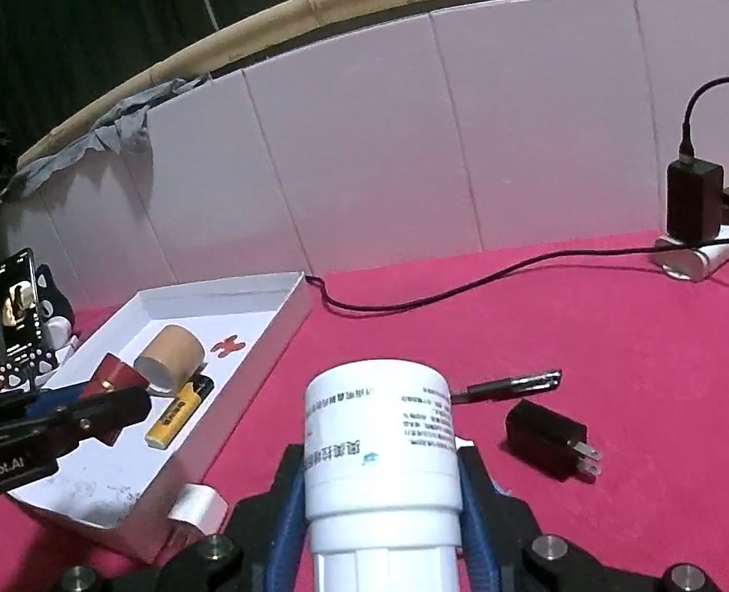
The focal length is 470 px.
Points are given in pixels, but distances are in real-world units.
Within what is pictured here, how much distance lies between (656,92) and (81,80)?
2.530ft

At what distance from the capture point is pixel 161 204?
1.786 ft

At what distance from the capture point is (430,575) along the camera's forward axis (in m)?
0.081

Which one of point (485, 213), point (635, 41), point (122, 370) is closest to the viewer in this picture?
point (122, 370)

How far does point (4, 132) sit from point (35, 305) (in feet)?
1.045

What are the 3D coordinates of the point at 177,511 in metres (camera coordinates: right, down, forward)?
(-0.116, 0.130, 0.251)

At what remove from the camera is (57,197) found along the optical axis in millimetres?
575

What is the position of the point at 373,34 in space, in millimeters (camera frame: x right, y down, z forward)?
(7, -249, 398)

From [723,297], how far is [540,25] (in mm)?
284

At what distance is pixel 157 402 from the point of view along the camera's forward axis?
399mm

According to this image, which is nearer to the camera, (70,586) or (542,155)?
(70,586)

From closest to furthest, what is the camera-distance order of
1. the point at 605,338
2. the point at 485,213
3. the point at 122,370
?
the point at 122,370
the point at 605,338
the point at 485,213

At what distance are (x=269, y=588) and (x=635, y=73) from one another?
1.540 feet

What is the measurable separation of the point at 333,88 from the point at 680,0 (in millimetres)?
355

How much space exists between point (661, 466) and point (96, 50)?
2.692ft

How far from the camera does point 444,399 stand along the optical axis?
108 millimetres

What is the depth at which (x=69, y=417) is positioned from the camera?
0.170 meters

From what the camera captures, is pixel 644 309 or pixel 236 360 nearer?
pixel 644 309

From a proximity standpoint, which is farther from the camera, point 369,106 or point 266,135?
point 266,135

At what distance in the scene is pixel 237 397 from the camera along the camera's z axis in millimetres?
346

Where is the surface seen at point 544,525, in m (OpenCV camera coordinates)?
(0.090, 0.114, 0.203)

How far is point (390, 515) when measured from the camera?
8.6 cm

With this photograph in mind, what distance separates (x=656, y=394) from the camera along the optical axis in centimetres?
24.9
